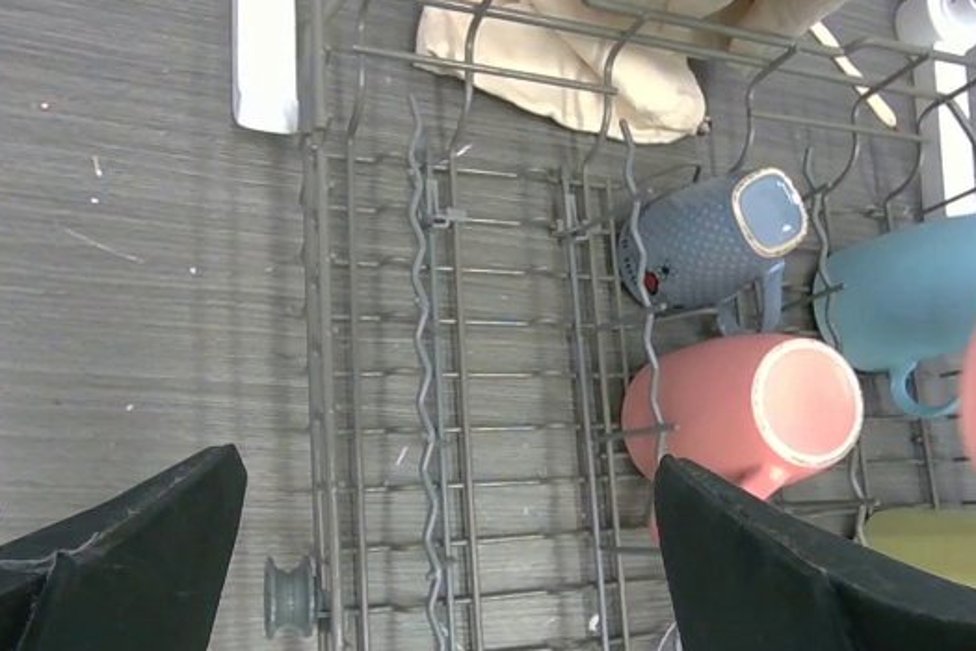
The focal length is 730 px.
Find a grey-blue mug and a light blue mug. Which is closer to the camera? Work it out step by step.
Grey-blue mug: pixel (720, 235), depth: about 35.6 cm
Light blue mug: pixel (917, 285), depth: about 40.5 cm
Depths: 35.6 < 40.5
Answer: grey-blue mug
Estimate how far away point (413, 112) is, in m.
0.401
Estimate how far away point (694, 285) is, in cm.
38.7
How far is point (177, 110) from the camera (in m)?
0.366
